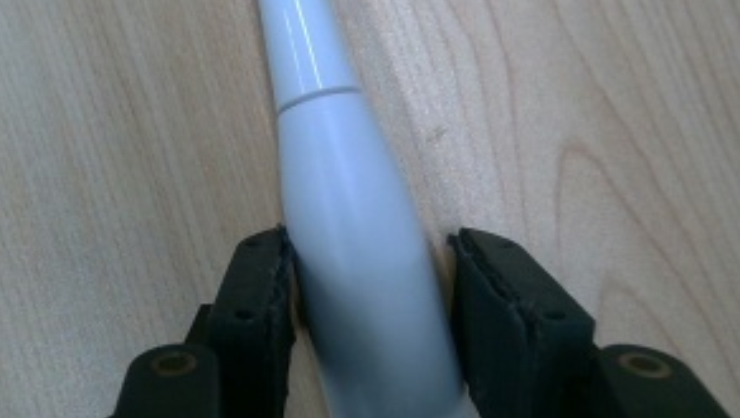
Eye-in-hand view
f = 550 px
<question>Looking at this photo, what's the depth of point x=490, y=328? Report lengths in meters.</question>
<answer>Estimated at 0.080 m.</answer>
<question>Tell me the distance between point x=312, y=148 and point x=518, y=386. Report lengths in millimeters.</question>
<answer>roughly 46 mm</answer>
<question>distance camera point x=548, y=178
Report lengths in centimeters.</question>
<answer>The depth is 11.3 cm.</answer>
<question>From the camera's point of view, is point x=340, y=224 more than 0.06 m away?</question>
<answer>yes</answer>
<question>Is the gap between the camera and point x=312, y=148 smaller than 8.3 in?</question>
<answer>yes</answer>
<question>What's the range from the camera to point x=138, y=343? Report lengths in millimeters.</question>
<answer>Close to 108 mm.</answer>
